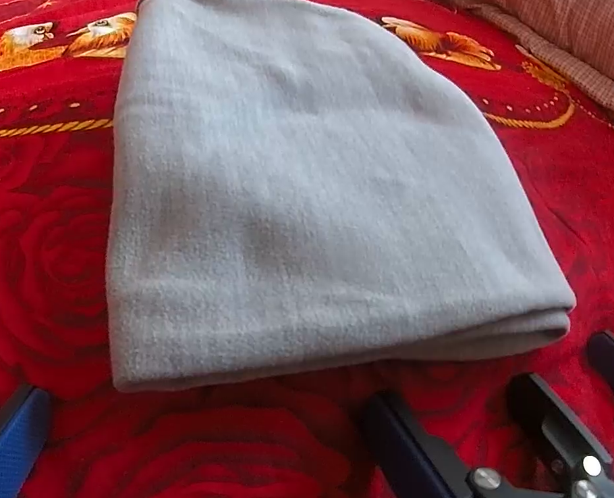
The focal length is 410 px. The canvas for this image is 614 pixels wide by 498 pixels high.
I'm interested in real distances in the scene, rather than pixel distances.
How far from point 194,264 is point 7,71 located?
24.1cm

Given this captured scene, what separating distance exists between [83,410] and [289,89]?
5.21 inches

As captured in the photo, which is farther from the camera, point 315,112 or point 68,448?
point 315,112

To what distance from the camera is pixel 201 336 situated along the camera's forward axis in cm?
8.5

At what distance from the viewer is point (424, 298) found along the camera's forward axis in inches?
4.00

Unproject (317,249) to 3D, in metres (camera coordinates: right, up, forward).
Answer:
(0.003, 0.000, 0.104)

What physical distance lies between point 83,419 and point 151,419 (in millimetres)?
19

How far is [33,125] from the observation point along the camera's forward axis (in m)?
0.161

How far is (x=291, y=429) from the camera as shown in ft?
0.341

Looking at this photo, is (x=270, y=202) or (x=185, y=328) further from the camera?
(x=270, y=202)

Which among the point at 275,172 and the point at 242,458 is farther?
the point at 275,172

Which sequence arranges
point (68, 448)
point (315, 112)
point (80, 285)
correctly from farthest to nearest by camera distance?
point (315, 112) > point (80, 285) > point (68, 448)

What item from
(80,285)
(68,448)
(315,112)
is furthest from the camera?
(315,112)

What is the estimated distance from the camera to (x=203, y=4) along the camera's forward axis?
0.171 m

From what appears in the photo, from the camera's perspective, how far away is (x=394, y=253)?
0.358 ft

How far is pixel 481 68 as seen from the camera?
32.9 centimetres

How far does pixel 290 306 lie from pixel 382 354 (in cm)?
2.9

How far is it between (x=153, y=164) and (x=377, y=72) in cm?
11.3

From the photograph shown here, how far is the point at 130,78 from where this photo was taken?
0.410 ft

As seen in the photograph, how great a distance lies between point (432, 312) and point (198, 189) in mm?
69

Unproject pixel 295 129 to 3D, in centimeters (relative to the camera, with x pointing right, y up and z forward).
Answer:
(-0.3, 4.1, 13.4)

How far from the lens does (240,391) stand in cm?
10.7

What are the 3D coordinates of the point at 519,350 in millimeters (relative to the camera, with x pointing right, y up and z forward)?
(81, -34, 131)
